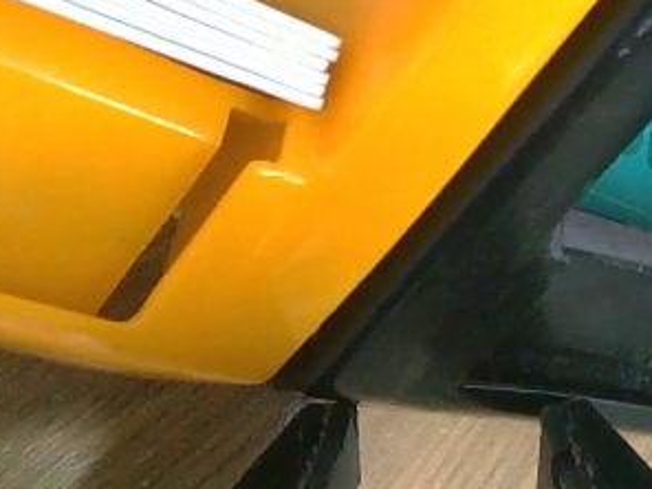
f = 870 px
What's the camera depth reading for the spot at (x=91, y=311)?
7.0 cm
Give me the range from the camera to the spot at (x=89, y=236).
6.4 cm
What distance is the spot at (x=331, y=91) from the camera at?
6.1 cm
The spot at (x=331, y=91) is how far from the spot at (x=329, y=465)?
4.0 cm
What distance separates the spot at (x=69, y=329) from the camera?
6.8 cm
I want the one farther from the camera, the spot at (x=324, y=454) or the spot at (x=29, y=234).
the spot at (x=324, y=454)
